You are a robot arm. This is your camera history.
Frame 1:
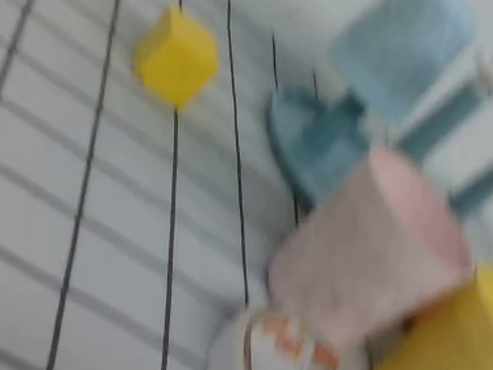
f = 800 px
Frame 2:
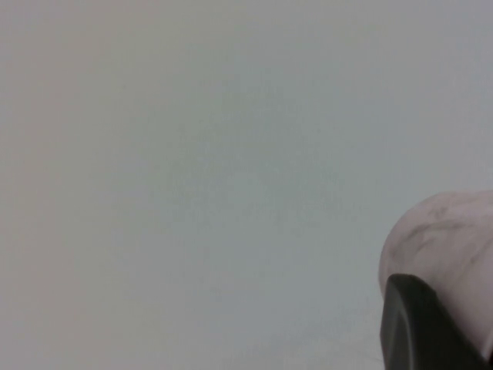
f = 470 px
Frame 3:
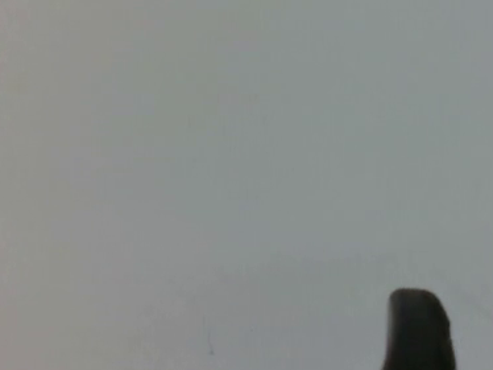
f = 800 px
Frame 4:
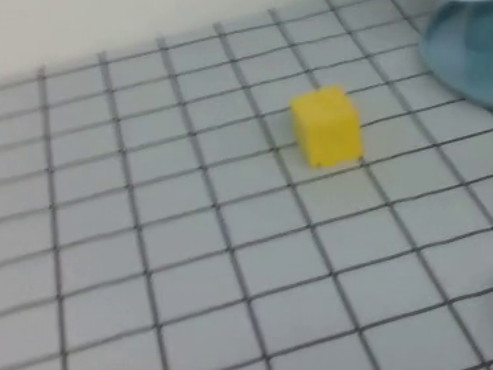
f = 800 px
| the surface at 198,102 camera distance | 0.597 meters. |
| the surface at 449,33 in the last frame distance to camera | 0.620 meters. |
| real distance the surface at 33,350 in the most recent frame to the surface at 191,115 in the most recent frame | 0.216 meters. |
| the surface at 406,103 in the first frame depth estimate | 0.560 meters. |
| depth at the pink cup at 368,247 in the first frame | 0.387 meters. |
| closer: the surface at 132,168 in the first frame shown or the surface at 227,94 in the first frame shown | The surface at 132,168 in the first frame shown. |
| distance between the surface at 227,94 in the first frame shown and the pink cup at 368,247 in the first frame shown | 0.204 meters. |
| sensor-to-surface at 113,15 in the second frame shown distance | 0.320 meters. |
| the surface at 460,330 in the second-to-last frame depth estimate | 0.303 meters. |
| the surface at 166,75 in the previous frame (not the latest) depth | 0.311 meters. |
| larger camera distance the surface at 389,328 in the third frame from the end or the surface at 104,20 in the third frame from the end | The surface at 104,20 in the third frame from the end. |
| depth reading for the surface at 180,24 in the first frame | 0.465 meters. |
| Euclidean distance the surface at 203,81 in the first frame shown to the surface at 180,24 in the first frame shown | 0.035 meters. |
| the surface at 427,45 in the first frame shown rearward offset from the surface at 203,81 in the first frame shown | 0.075 meters. |
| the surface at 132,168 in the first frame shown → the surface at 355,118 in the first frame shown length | 0.231 meters. |
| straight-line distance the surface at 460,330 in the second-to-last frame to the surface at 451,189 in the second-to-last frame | 0.053 meters. |
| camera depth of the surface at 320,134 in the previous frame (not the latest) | 0.307 meters. |
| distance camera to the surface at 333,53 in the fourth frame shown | 0.625 meters. |
